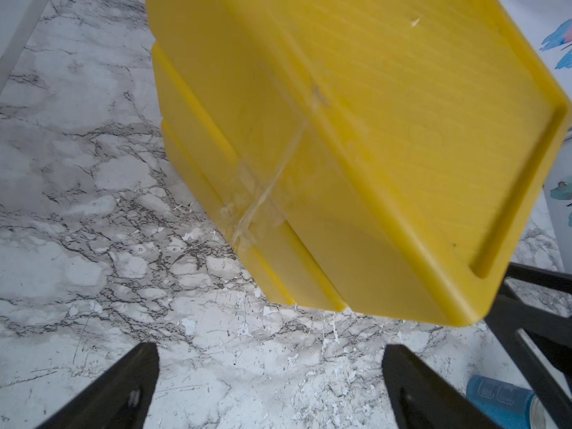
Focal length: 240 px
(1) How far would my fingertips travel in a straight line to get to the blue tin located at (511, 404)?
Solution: approximately 410 millimeters
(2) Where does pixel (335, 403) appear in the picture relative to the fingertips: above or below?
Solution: below
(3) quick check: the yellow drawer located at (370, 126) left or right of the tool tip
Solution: right
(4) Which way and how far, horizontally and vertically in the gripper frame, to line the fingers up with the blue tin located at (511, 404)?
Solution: right 308 millimeters and down 247 millimeters
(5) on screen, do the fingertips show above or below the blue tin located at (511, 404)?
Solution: above
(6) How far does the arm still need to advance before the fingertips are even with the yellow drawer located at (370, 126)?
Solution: approximately 34 millimeters
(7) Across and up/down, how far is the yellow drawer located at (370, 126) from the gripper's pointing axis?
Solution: right 38 millimeters and up 76 millimeters
